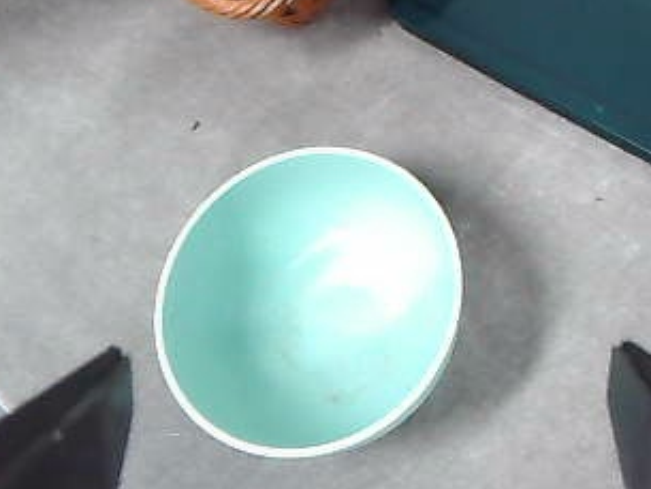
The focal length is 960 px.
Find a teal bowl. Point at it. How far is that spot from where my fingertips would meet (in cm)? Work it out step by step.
Where the fingertips would meet: at (374, 377), depth ≈ 12.3 cm
Teal bowl: at (310, 293), depth ≈ 41.1 cm
Forward = object depth − fingertip depth = 41.1 − 12.3 = 28.8 cm
Right of the fingertips ≈ -2.5 cm
Down from the fingertips ≈ 3.3 cm
Straight-line distance = √(forward² + right² + down²) = √(28.8² + (-2.5)² + 3.3²) = 29.1 cm
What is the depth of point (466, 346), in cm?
39.1
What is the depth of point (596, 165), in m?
0.410
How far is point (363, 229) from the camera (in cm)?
40.8
